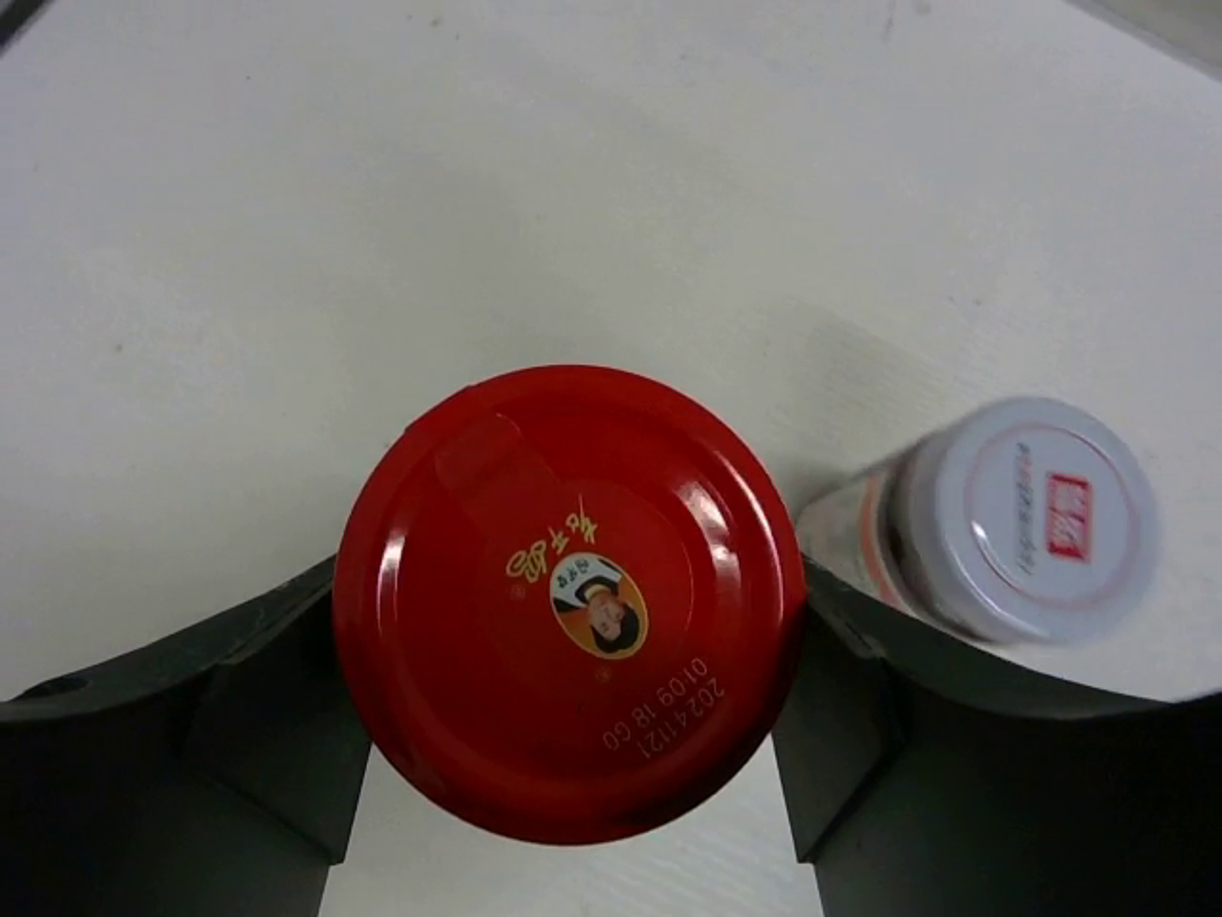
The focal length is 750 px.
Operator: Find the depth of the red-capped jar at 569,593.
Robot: Roughly 10 centimetres.
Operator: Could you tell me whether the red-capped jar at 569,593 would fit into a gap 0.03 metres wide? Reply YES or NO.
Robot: NO.
